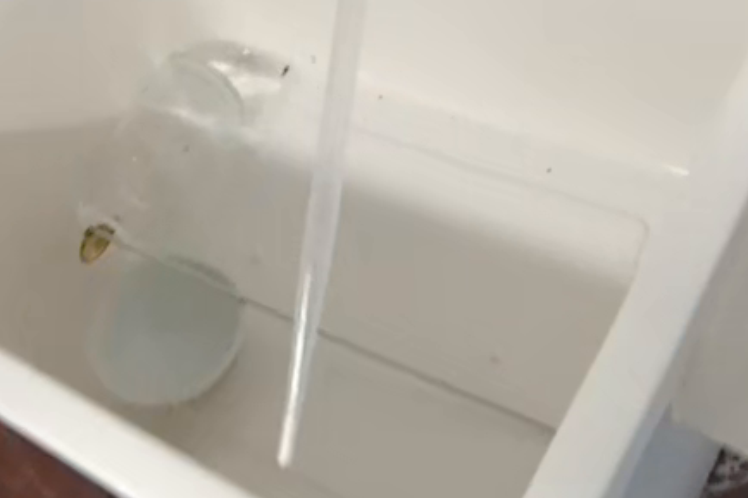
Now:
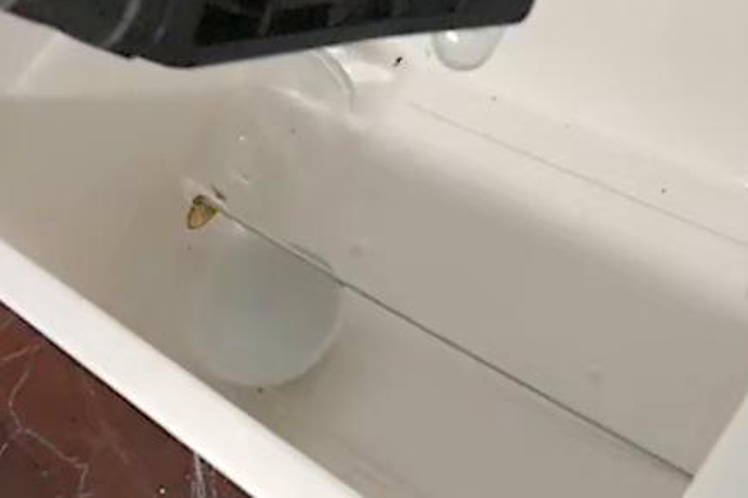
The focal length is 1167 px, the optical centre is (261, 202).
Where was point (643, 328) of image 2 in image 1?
[545, 296]
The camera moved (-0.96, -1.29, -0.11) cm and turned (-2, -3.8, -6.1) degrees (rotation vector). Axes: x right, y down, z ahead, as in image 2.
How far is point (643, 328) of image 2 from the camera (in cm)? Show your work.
In image 1: (545, 296)
Lens distortion: small, but non-square pixels can throw off triangulation
Depth ≈ 42.0 cm
